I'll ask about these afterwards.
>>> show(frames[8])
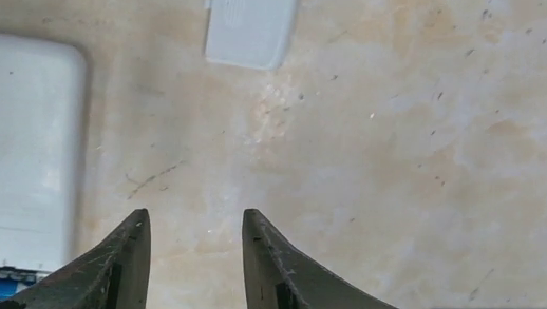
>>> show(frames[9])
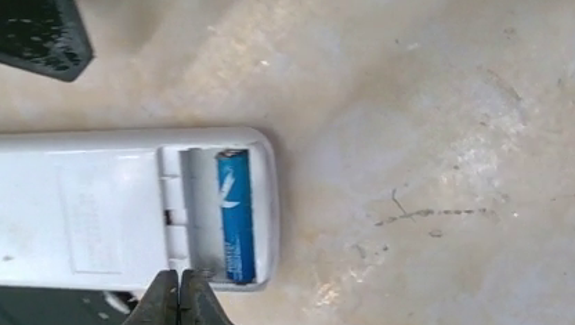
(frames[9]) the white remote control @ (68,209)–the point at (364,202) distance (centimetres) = 9.6
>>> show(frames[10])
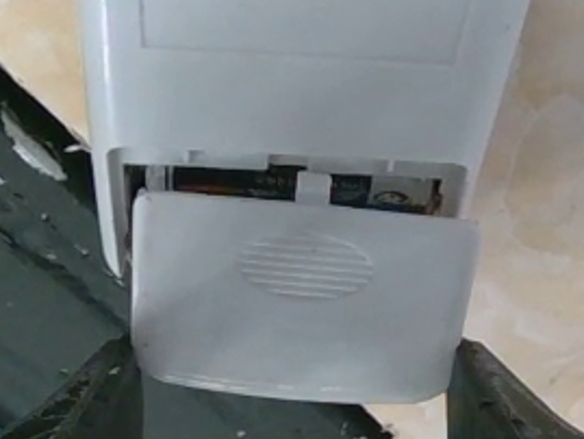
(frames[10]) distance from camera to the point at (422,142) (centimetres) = 12.3
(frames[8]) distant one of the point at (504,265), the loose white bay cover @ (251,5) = point at (504,265)
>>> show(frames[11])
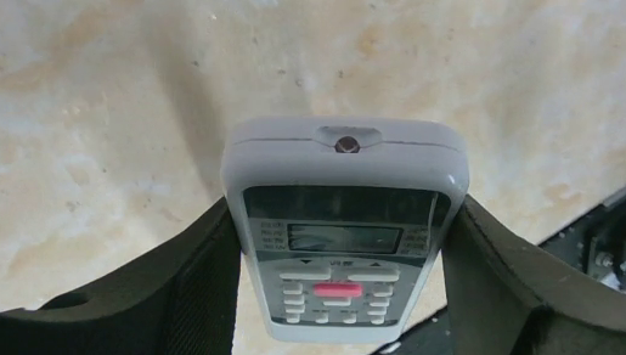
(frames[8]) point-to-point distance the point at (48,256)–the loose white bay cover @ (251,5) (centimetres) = 14.5
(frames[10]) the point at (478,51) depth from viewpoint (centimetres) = 11.3
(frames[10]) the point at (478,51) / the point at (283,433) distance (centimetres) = 11.9
